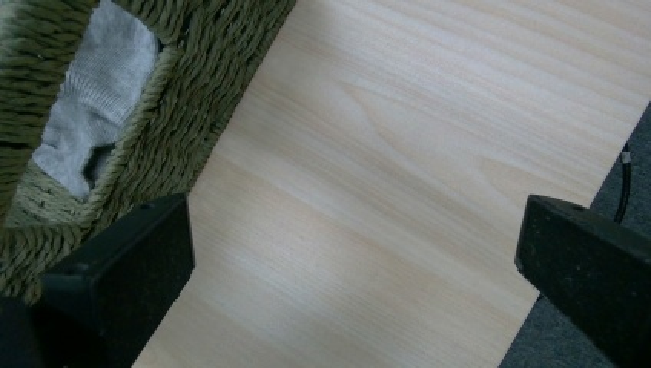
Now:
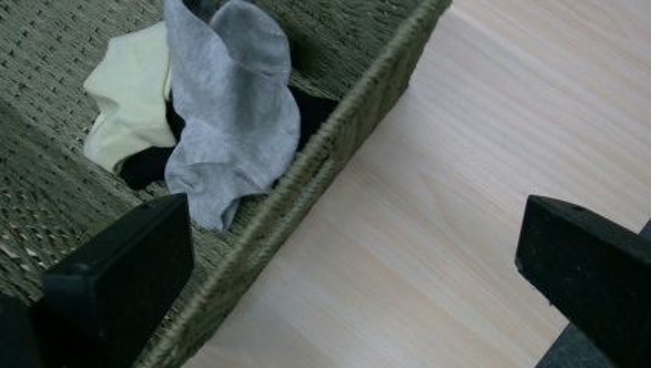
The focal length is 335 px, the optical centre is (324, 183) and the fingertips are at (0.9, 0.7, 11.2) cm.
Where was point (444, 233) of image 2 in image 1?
[382, 154]
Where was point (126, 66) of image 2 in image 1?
out of view
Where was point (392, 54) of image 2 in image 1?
out of view
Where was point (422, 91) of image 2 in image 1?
out of view
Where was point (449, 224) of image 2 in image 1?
[386, 141]
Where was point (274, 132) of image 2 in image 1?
[132, 54]
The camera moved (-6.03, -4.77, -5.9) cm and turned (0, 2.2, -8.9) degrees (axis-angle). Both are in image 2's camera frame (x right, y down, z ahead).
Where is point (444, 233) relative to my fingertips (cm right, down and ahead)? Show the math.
In image 1: (382, 154)
Lens distortion: small
Corrected for the turn = (382, 154) rotated by (0, -2.2, 8.9) degrees = (373, 162)
Disparity in x = 373 - 444 = -71 px
Pixels from centre = 373 - 324 = 49 px
Depth = (focal length * move right - pixels from centre * move ahead) / disparity = (335 * (-6.03) - 49 * (-5.9)) / (-71) = (-2020.05 - (-289.1)) / (-71) = -1730.95 / (-71) = 24.4 cm
Right of the camera = (x - centre x) * depth / focal length = (444 - 324) * 24.4 / 335 = 8.7 cm
Down from the camera = (y - centre y) * depth / focal length = (233 - 183) * 24.4 / 335 = 3.6 cm
From the fingertips = (right, down, depth) - fingertips = (8.7, 3.6, 24.4) - (0.9, 0.7, 11.2) = (7.8, 2.9, 13.2) cm
Between the fingers? no
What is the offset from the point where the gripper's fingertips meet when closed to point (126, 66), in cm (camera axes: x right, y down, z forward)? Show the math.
In image 1: out of view, so can't triangulate
Depth by eye ~ 23.8 cm
Right of the camera ~ -14.2 cm
Down from the camera ~ -8.4 cm
From the fingertips = (right, down, depth) - fingertips = (-14.2, -8.4, 23.8) - (0.9, 0.7, 11.2) = (-15.1, -9.1, 12.6) cm
Between the fingers? no
